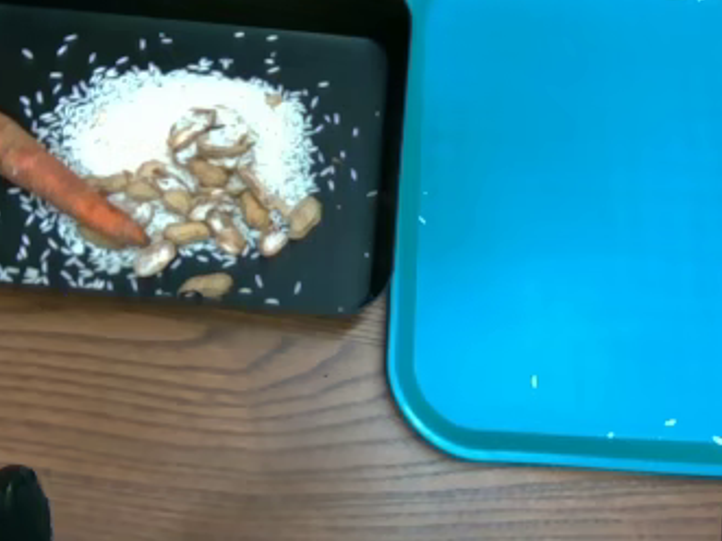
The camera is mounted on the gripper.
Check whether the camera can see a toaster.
No

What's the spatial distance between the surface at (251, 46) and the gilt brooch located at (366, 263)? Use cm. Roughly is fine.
I can't see the gilt brooch here.

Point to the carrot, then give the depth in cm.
(38, 177), 36 centimeters

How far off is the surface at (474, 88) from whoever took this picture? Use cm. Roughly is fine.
41 centimeters

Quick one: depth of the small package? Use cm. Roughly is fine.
No small package in view, so I can't say.

